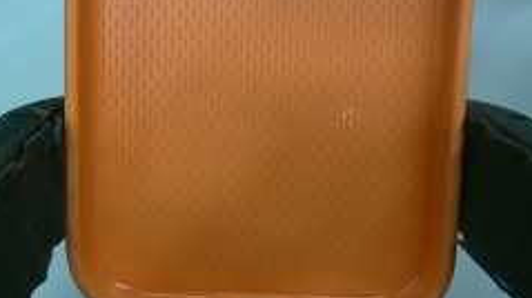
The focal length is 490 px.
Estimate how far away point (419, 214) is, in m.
0.088
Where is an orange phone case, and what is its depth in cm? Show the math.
Position in the image: (268, 45)
Edges: (67, 86), (464, 86)
Span in pixels = 464 - 67 = 397 px
Physical span ~ 6.9 cm
Depth = focal length * physical span / span in pixels = 490 * 6.9 / 397 = 8.5 cm
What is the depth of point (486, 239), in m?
0.077
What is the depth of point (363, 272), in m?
0.089
